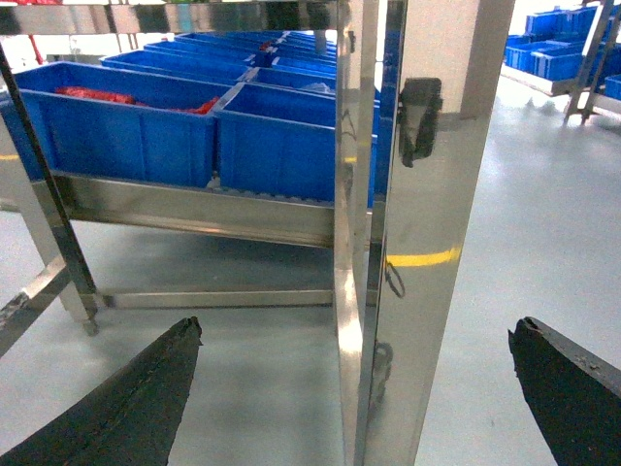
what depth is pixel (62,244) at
772 millimeters
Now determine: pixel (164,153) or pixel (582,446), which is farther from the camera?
pixel (164,153)
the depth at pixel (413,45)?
137 millimeters
